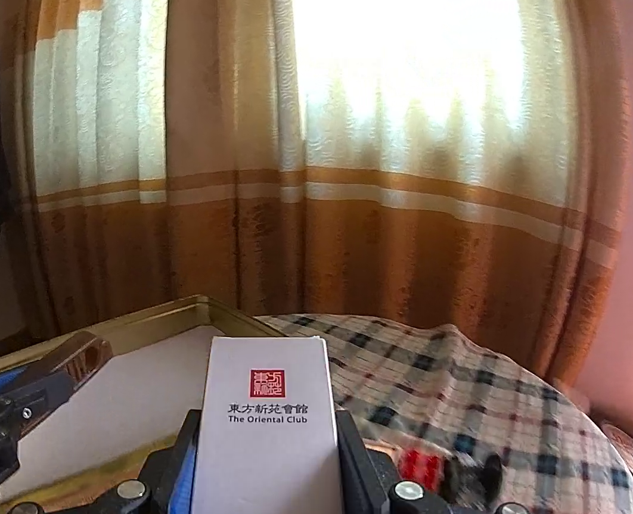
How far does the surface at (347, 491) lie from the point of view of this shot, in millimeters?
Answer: 78 mm
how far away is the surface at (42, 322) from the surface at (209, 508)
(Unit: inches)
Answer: 71.2 in
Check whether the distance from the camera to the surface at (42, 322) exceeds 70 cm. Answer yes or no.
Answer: Yes
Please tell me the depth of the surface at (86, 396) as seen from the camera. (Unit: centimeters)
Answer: 27.4 cm
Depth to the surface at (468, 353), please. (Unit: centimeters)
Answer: 40.1 cm
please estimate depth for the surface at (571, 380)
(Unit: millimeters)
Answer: 544 mm
